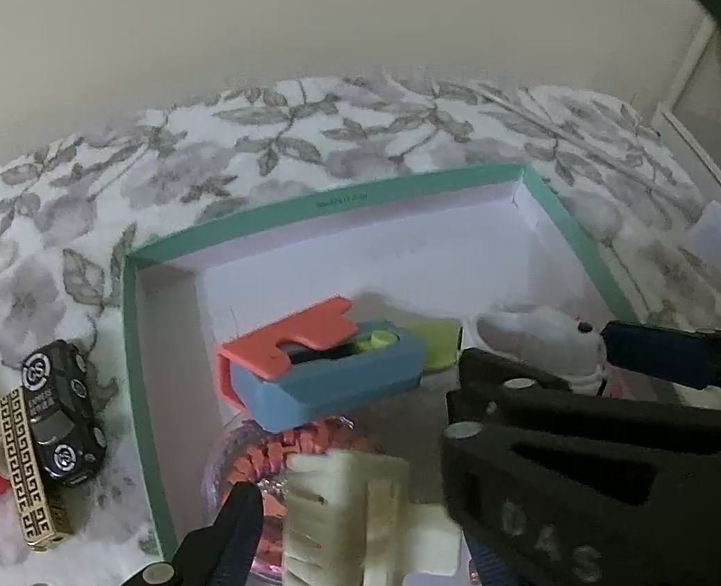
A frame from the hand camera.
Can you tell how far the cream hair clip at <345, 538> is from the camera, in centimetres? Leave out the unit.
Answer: 8.4
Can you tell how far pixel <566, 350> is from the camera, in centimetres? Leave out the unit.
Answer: 14.5
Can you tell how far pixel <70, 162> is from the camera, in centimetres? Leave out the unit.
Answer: 28.4
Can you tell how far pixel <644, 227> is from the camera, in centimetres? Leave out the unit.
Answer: 26.9
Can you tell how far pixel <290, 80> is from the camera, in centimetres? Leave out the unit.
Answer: 33.7
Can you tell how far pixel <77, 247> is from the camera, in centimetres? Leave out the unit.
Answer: 22.9
